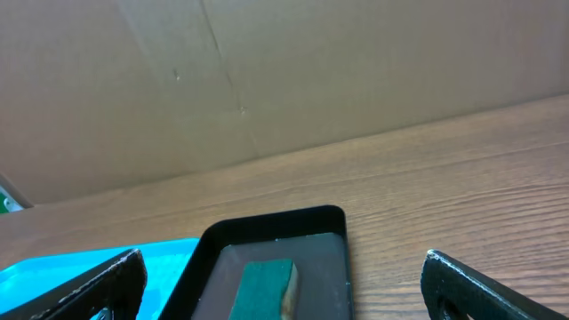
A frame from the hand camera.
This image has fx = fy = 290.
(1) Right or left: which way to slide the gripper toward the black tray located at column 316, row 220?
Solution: right
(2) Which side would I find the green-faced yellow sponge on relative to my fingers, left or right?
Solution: left
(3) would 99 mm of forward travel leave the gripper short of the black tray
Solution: yes
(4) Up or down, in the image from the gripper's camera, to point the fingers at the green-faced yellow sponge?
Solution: down
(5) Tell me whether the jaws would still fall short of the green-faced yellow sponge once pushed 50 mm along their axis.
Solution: yes
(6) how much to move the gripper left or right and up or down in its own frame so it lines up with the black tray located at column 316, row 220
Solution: right by 43 mm and down by 154 mm
